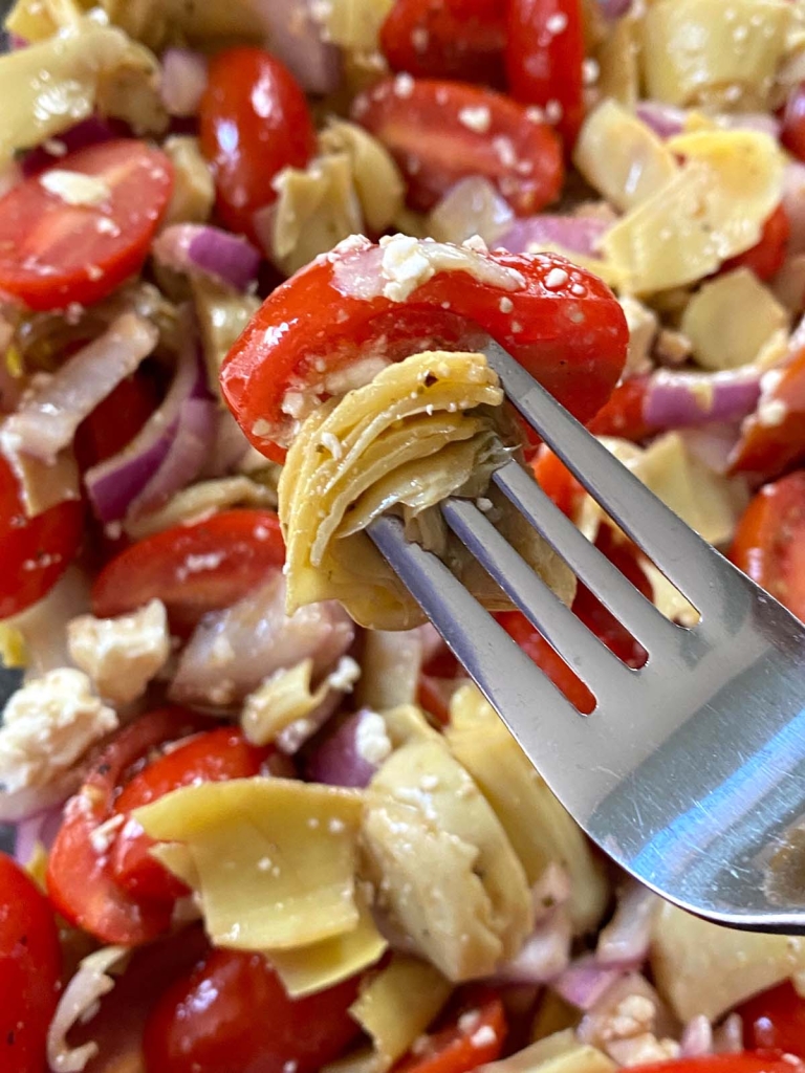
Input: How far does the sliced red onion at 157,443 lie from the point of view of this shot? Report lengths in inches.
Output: 8.5 inches
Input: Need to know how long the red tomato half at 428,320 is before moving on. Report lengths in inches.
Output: 1.5 inches
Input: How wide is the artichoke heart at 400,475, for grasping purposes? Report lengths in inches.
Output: 1.2 inches
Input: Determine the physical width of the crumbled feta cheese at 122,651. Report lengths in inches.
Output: 0.5 inches
